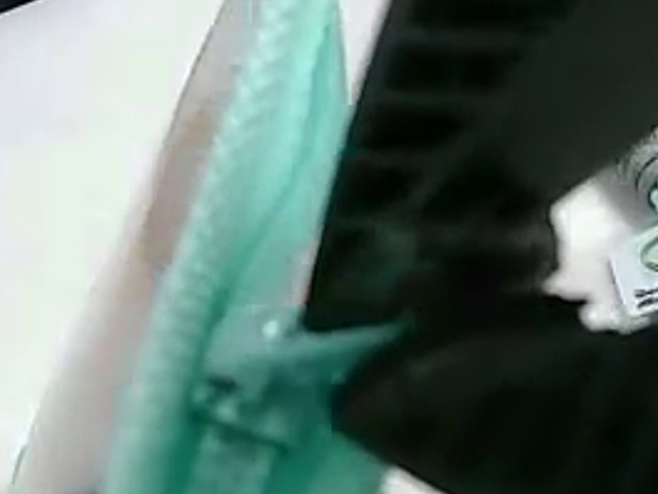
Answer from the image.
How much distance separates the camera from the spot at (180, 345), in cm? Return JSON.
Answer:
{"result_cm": 9.6}
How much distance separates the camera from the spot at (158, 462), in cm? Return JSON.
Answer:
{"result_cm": 9.4}
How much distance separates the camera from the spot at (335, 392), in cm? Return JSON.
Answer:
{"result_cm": 10.0}
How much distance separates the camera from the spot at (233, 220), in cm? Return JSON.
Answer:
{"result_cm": 10.0}
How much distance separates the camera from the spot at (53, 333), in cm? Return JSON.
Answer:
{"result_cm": 28.7}
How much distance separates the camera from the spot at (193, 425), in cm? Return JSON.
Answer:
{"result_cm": 9.7}
